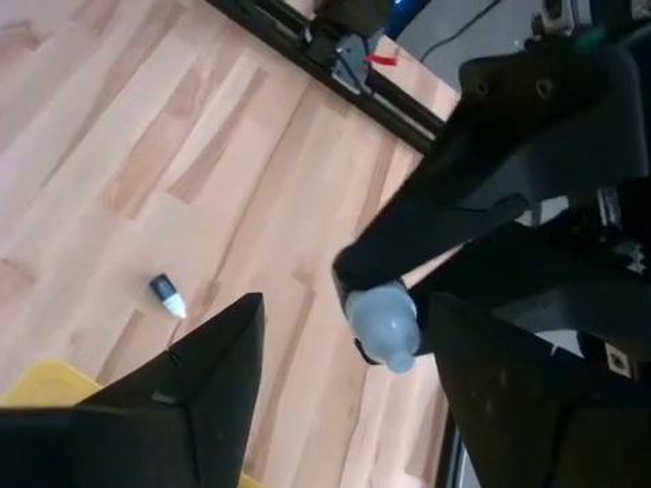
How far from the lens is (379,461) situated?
0.509 m

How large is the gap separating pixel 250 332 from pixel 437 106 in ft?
2.474

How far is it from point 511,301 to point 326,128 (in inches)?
21.44

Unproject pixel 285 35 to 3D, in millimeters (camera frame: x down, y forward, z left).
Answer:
(-297, 625, 57)

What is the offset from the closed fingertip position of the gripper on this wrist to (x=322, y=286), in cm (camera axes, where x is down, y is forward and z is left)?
(3.4, 43.4, 1.2)

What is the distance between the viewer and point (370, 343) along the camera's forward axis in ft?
0.364

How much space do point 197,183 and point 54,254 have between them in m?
0.164

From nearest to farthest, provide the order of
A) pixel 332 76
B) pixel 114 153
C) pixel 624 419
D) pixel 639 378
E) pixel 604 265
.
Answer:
pixel 624 419 < pixel 604 265 < pixel 639 378 < pixel 114 153 < pixel 332 76

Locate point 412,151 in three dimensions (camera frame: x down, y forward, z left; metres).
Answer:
(-0.148, 0.707, -0.139)

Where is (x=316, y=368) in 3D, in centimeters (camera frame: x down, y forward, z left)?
(14.2, 50.6, 1.1)

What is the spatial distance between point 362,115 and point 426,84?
17.3 cm

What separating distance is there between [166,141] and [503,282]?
0.459 meters

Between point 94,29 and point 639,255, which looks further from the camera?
point 94,29

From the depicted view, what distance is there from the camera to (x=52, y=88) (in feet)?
1.484

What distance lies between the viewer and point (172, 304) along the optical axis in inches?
17.06

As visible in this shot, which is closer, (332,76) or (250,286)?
(250,286)

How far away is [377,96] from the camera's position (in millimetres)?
684

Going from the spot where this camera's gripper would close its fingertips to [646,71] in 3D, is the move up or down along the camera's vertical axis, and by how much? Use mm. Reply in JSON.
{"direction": "up", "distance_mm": 55}

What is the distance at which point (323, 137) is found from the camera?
24.45 inches

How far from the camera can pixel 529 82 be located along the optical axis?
0.106 metres

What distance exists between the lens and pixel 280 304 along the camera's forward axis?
0.507 m

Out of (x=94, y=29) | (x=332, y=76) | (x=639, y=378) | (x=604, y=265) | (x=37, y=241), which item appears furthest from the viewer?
(x=332, y=76)

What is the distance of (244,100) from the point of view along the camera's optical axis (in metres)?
0.572

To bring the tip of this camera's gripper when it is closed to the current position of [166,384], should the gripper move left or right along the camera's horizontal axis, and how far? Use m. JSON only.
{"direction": "left", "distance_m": 0.031}

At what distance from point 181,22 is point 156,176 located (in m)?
0.227

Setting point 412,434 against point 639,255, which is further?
point 412,434

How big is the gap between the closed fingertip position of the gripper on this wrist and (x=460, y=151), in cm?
5.3
